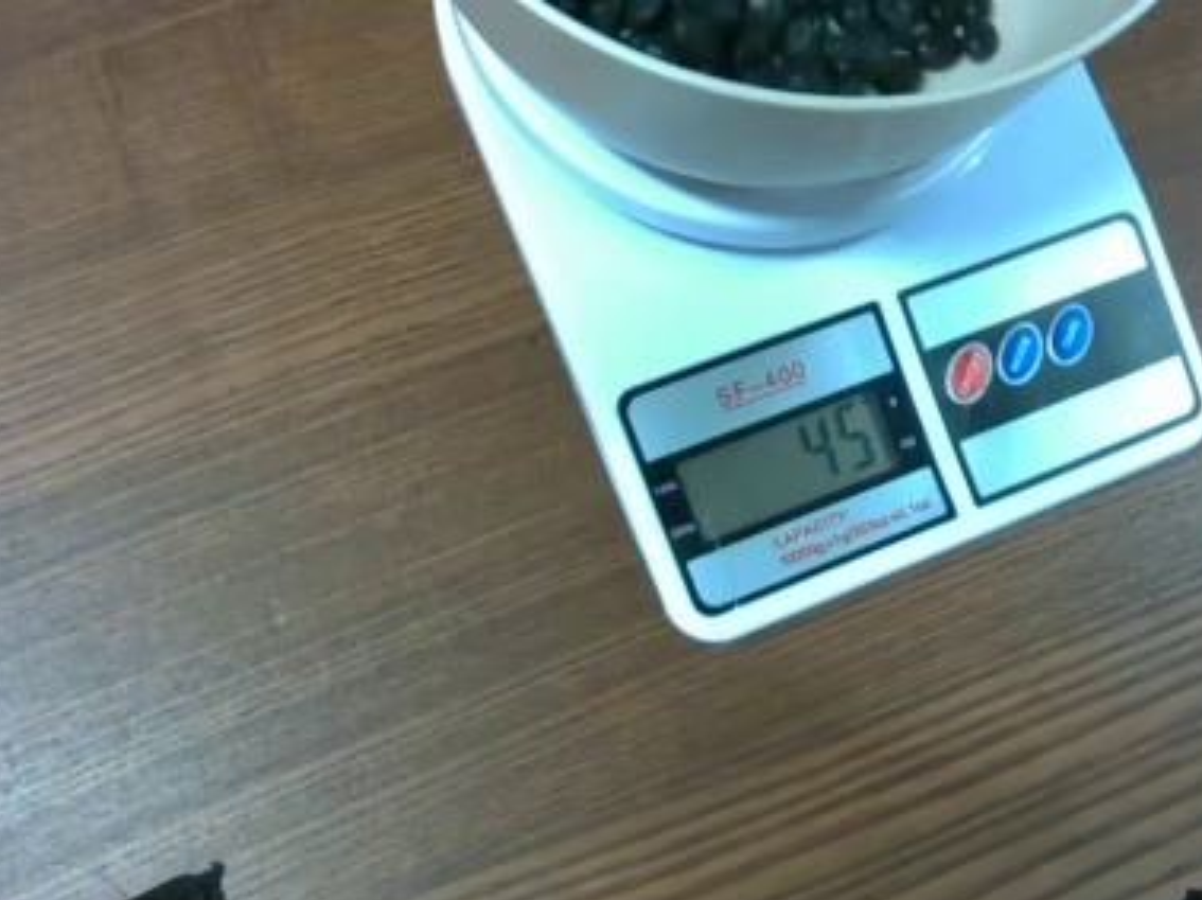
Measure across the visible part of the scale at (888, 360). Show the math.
Actual span ≈ 15.0 cm
Opposite edges: (555, 332), (1105, 113)
Apparent span = sqrt((1105 - 555)^2 + (332 - 113)^2) = 592 px
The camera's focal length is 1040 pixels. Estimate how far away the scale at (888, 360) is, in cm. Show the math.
Distance from the camera = focal length * actual span / apparent span = 1040 * 15.0 / 592 = 26.4 cm
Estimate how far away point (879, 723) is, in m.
0.258
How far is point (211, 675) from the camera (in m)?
0.238
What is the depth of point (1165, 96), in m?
0.290
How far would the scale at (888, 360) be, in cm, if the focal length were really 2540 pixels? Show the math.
Distance from the camera = focal length * actual span / apparent span = 2540 * 15.0 / 592 = 64.4 cm
